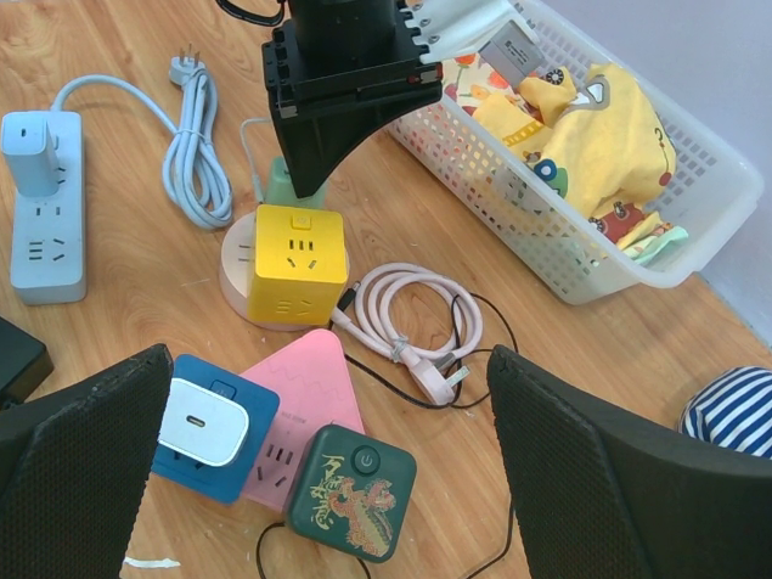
Where's the yellow cube seen at <298, 282> relative to the claw, left or right?
Answer: left
Is the dark green cube seen at <355, 477> inside 20 cm of the manipulator's finger tips? Reply YES or NO.
Answer: YES.
